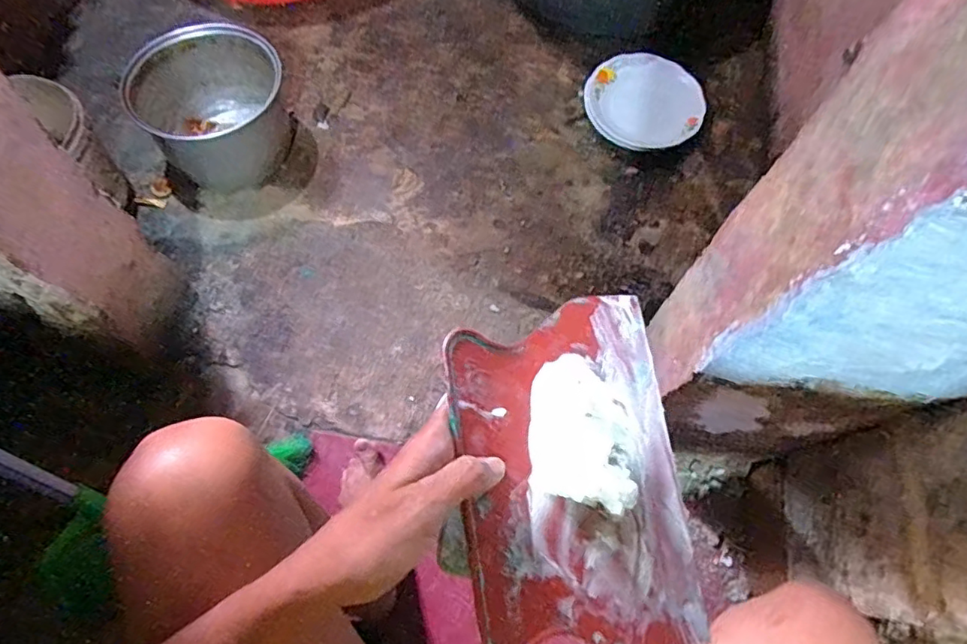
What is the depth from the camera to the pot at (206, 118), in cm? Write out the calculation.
Edges: (122, 102), (283, 102)
Physical span across the line of sight ≈ 26.9 cm
Apparent span = 283 − 122 = 161 px
Focal length ≈ 570 px
Depth = focal length × physical span / apparent span = 570 × 26.9 / 161 = 95.2 cm
